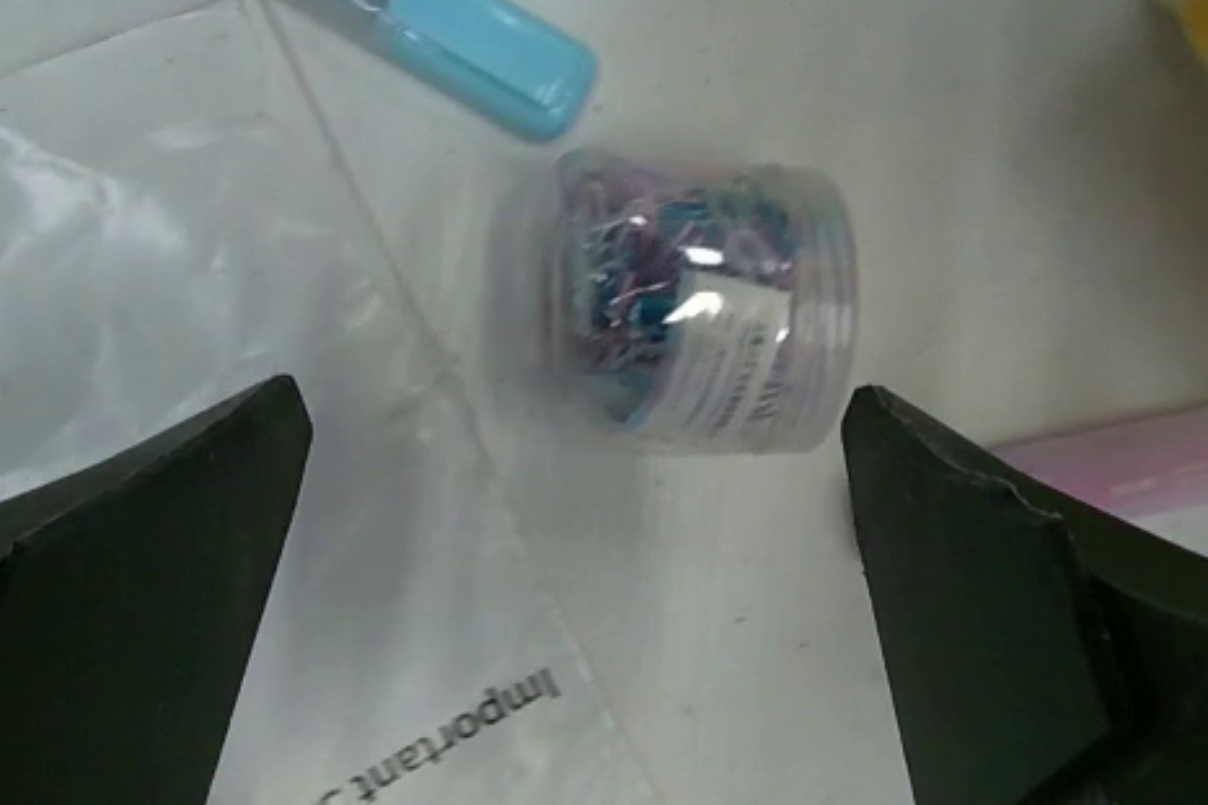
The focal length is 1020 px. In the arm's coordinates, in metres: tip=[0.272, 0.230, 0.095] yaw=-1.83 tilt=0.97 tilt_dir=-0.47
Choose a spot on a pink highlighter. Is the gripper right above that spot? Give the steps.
Pink highlighter: at (1157, 464)
Spot straight below the gripper: (484, 390)
Gap right in the image ≈ 0.166 m
Gap up in the image ≈ -0.019 m
Image right, in the arm's axes = (cos(yaw), sin(yaw)) = (cos(-1.83), sin(-1.83)) = (-0.256, -0.967)
Image up, in the arm's axes = (-sin(yaw), cos(yaw)) = (0.967, -0.256)
Move = gap right × image right + gap up × image up = 0.166 × (-0.256, -0.967) + (-0.019) × (0.967, -0.256) = (-0.061, -0.156) m
Goal = tip + move = (0.272, 0.230) + (-0.061, -0.156) = (0.211, 0.074) m
Length of the move = √((-0.061)² + (-0.156)²) = 0.168 m
Lined up (within 0.02 m)? 0.168 ≥ 0.02, so no
